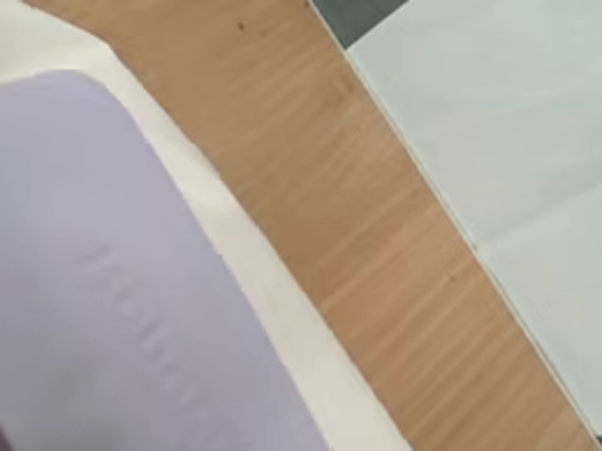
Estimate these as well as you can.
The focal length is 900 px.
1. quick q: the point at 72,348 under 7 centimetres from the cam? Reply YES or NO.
NO.
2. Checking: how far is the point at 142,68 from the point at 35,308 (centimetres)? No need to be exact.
Close to 15 centimetres.
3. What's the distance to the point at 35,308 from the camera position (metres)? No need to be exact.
About 0.13 metres.
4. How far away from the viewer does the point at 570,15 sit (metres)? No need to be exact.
0.27 metres.
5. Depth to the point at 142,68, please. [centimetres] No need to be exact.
I'd estimate 26 centimetres.
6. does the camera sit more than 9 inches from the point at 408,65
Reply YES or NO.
YES.
